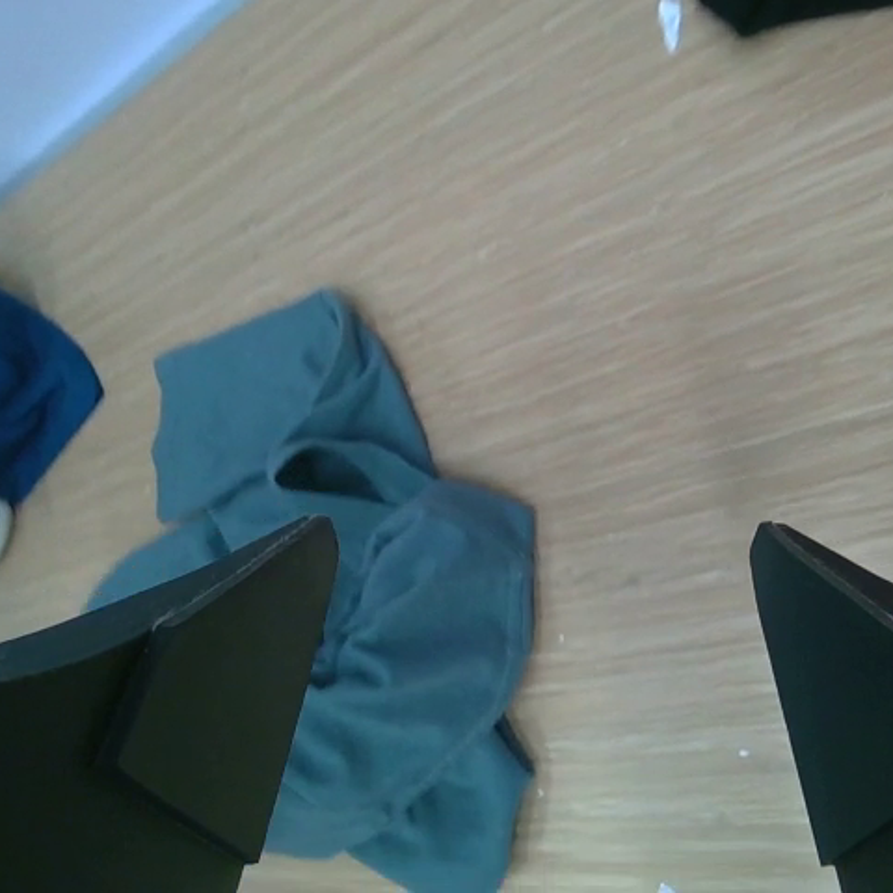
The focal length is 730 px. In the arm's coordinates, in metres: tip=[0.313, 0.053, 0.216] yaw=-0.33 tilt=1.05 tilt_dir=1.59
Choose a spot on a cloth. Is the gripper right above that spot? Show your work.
Cloth: pixel (291, 423)
Spot straight below the gripper: (777, 519)
Error right in the image ≈ -0.309 m
Error up in the image ≈ 0.057 m
Image right, in the arm's axes = (cos(yaw), sin(yaw)) = (cos(-0.33), sin(-0.33)) = (0.946, -0.324)
Image up, in the arm's axes = (-sin(yaw), cos(yaw)) = (0.324, 0.946)
Move = error right × image right + error up × image up = -0.309 × (0.946, -0.324) + 0.057 × (0.324, 0.946) = (-0.274, 0.154) m
Goal = tip + move = (0.313, 0.053) + (-0.274, 0.154) = (0.039, 0.207) m
Distance to move = √((-0.274)² + 0.154²) = 0.314 m
Lined up (within 0.02 m)? 0.314 ≥ 0.02, so no
